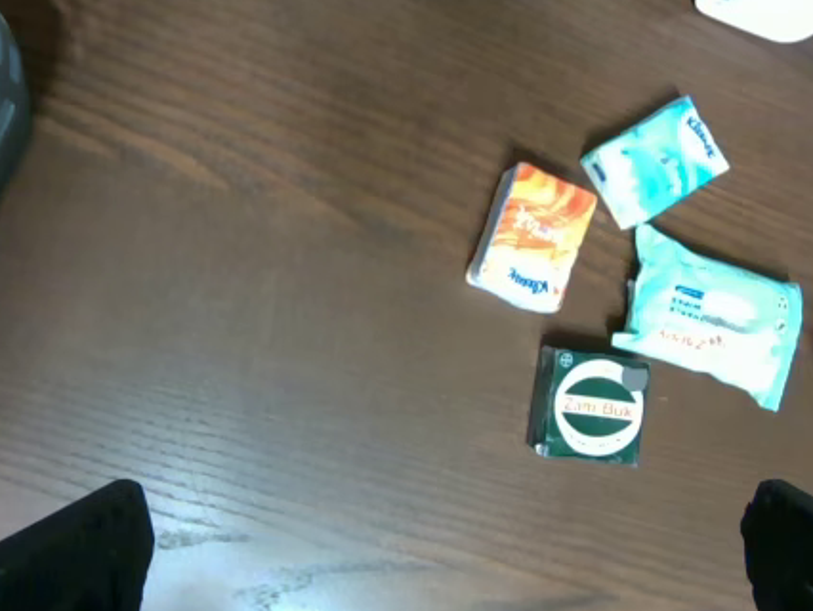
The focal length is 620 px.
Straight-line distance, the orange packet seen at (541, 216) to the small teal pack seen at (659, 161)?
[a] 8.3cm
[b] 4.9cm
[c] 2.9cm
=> a
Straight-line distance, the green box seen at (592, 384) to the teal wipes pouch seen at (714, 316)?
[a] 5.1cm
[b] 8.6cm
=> b
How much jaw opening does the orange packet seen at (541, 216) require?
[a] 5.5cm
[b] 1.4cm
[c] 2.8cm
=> a
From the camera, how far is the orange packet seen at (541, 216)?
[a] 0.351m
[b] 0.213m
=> a
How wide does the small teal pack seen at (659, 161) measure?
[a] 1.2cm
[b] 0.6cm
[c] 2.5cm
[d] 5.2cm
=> d
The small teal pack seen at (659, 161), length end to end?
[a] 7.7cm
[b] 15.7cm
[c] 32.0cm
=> a
